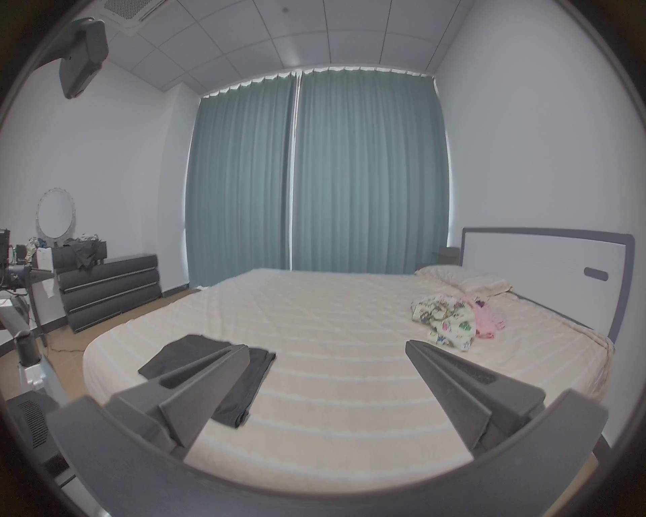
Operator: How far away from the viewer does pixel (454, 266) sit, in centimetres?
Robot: 139.2
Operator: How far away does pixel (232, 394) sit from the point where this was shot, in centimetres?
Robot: 28.8
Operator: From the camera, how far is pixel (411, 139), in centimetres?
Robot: 159.4
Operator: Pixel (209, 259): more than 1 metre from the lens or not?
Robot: yes
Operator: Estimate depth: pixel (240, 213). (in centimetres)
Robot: 195.1
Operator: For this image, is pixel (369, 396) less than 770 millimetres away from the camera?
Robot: yes
